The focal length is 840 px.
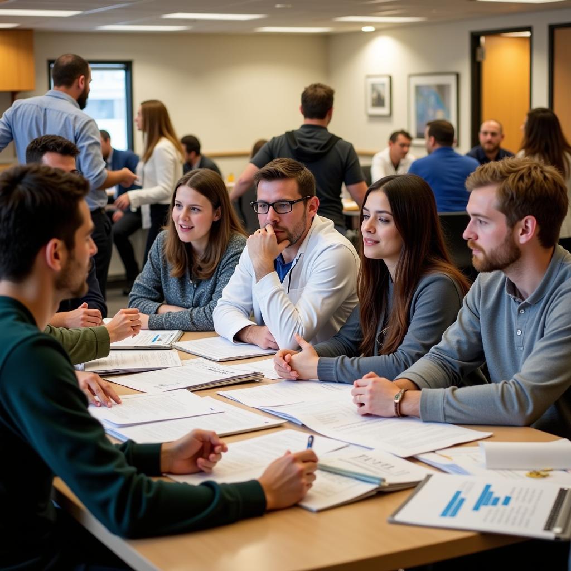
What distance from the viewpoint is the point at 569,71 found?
27.2 ft

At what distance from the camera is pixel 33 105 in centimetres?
452

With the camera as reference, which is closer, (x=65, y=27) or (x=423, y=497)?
(x=423, y=497)

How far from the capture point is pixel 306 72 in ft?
37.0

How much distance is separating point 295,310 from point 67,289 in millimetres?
1305

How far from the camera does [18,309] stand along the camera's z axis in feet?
4.65

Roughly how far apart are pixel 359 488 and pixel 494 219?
32.7 inches

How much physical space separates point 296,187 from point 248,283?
0.40 metres

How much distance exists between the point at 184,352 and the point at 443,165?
352 centimetres

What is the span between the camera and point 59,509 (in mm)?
1986

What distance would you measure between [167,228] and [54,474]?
6.67 feet

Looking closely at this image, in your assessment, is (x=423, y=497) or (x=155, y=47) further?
(x=155, y=47)

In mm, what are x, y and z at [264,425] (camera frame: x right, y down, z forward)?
(-48, 320, 1927)

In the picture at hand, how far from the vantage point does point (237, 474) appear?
1626mm

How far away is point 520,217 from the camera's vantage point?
204cm

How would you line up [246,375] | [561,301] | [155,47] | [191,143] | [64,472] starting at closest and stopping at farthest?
[64,472] < [561,301] < [246,375] < [191,143] < [155,47]

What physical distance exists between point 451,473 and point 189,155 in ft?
21.9

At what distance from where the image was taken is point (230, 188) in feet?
26.7

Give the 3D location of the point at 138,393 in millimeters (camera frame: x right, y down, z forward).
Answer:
(-390, 285, 2232)

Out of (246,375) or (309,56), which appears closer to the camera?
(246,375)

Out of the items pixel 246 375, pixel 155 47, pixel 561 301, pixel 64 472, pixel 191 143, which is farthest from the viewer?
pixel 155 47

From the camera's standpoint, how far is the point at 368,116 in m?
10.8

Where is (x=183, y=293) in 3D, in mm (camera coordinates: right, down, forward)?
(-400, 32, 3318)
